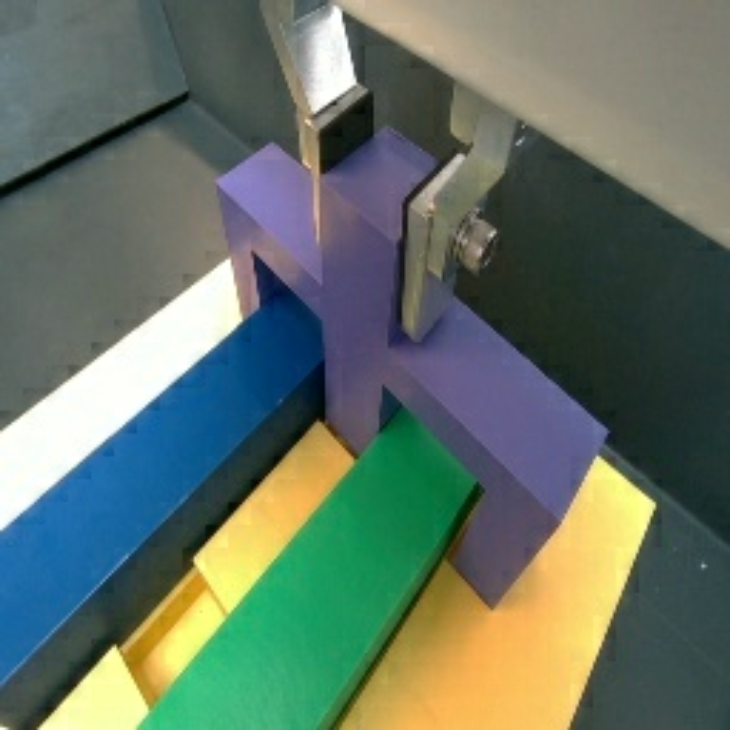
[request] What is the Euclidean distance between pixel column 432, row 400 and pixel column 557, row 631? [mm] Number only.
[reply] 93
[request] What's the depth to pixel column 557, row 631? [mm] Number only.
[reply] 168
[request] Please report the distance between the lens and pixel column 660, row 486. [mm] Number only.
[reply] 259
